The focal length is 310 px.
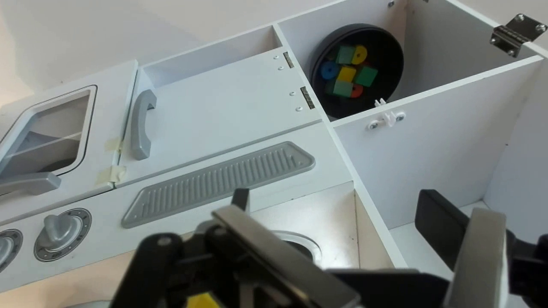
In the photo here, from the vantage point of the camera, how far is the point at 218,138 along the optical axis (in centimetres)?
35.4

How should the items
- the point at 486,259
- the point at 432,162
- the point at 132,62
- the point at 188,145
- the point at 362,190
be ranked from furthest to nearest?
the point at 132,62
the point at 432,162
the point at 188,145
the point at 362,190
the point at 486,259

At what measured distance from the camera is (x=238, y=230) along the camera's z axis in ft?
0.36

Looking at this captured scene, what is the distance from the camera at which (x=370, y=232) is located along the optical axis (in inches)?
10.85

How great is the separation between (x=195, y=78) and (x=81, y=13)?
0.25 m

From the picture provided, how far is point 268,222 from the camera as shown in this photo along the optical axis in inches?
11.27

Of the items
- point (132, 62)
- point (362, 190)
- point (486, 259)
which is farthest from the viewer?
point (132, 62)

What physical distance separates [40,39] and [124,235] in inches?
18.01

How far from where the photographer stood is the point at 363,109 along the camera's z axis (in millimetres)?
654

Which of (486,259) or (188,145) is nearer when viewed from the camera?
(486,259)

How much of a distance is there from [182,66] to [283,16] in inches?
8.41

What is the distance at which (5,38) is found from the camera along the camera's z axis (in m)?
0.53

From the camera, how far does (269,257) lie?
0.290ft

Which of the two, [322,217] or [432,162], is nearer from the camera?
[322,217]

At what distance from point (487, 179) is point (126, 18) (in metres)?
0.65

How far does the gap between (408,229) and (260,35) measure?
1.366 ft

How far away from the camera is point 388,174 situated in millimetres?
424

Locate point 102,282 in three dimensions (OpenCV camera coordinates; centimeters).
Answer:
(-16.2, 11.9, 29.6)

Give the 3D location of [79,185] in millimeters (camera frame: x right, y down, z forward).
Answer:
(-217, 32, 348)

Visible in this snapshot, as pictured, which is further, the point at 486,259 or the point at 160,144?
the point at 160,144

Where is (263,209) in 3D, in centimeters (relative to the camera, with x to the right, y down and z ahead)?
(-1.1, 4.6, 27.1)

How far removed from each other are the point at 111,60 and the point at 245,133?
1.286 ft

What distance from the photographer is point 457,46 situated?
468 millimetres
